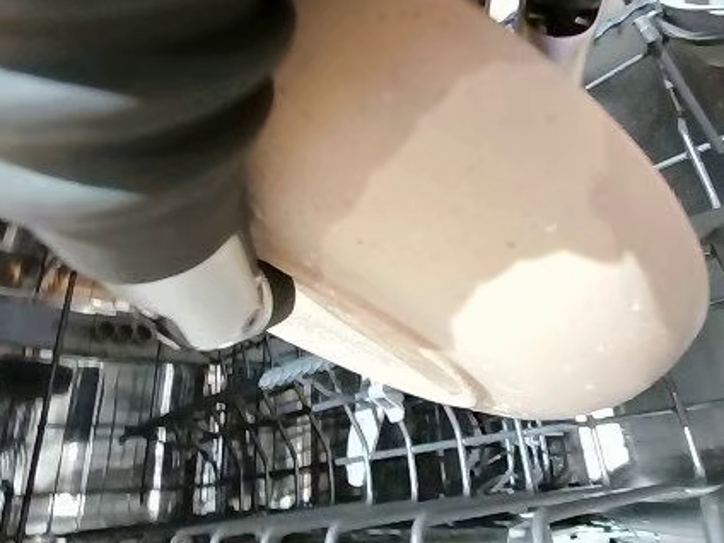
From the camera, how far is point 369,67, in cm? Maybe 6.7 cm.
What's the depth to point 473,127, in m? Looks like 0.070 m.
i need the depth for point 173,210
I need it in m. 0.063 m, roughly.
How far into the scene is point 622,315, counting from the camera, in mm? Point 622,315 sits about 85 mm away.
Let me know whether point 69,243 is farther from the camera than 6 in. no
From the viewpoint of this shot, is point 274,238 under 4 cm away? no
